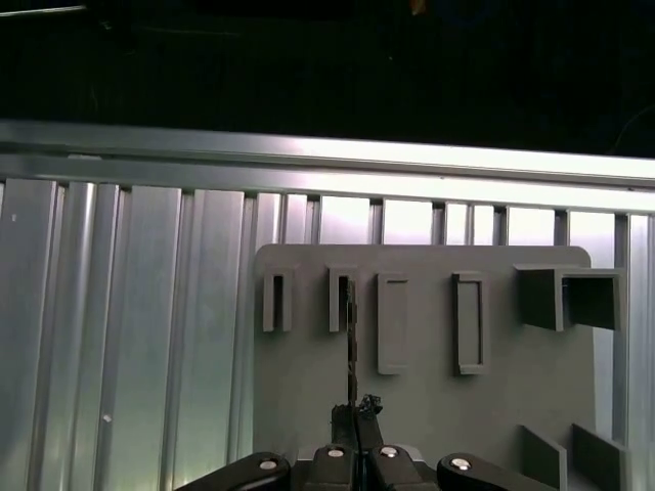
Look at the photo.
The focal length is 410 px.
Which lies at the greater depth: the spot at (459,47) or the spot at (382,216)? The spot at (459,47)
At what distance from the camera does the spot at (312,346) appear? I need it in centimetres. Roughly is fine. 24 centimeters
Checking: how far is the spot at (107,471) from my camera right now? I need it in centimetres. Roughly is fine. 24 centimeters
For this image, determine the depth of the spot at (438,243). I need it in centimetres. Roughly is fine. 26 centimeters
What's the camera's distance to the spot at (302,282)? I need it in centimetres. Roughly is fine. 25 centimeters
From this vantage point, how far off is the spot at (423,263)? I need it in centimetres. Roughly is fine. 25 centimeters
